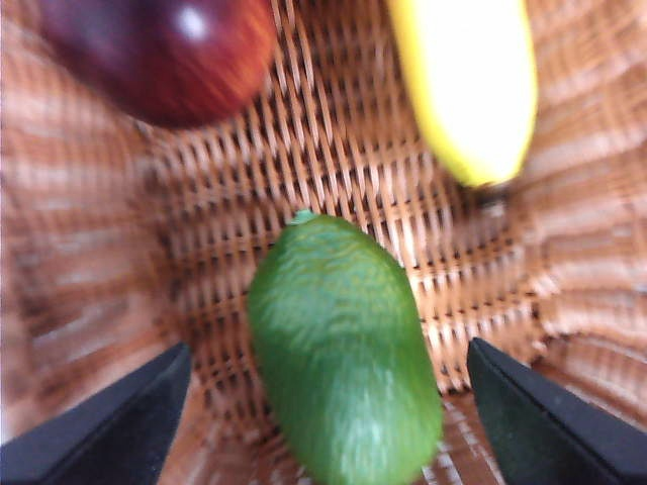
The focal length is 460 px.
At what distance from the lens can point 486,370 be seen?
107mm

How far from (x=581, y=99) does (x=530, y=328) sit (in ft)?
0.270

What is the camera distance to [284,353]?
0.119 metres

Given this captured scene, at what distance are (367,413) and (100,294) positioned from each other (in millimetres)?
87

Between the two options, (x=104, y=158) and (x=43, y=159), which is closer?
(x=43, y=159)

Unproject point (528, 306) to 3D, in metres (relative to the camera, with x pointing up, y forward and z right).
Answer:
(-0.024, 0.172, 0.074)

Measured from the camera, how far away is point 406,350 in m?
0.120

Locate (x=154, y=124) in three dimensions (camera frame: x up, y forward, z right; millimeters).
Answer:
(35, 138, -53)

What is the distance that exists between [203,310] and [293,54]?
0.326 ft

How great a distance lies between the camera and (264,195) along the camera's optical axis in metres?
0.169

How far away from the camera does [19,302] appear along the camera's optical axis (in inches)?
4.59

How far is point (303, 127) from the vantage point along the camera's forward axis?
169mm

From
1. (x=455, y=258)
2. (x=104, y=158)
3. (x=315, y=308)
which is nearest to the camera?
(x=315, y=308)

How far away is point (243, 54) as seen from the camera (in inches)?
5.03

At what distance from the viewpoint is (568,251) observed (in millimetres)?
159

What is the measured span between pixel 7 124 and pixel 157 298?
0.224 ft

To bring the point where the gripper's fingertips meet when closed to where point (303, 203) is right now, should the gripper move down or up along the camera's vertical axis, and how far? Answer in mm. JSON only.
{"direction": "up", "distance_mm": 44}

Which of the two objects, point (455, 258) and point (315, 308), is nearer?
point (315, 308)

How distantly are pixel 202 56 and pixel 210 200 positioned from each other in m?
0.060

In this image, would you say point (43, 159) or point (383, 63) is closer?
point (43, 159)

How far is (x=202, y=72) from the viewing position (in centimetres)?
12.3

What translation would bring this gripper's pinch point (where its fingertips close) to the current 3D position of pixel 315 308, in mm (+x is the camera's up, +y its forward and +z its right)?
(13, -6, -5)

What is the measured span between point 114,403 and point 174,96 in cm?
8.0

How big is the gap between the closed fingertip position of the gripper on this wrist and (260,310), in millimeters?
23

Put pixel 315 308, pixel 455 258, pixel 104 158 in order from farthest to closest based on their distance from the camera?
pixel 455 258, pixel 104 158, pixel 315 308

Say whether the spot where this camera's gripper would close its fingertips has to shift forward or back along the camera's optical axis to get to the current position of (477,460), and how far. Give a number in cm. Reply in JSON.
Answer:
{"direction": "forward", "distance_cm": 2.5}

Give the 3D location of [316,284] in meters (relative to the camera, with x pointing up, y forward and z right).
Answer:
(-0.011, 0.119, -0.004)
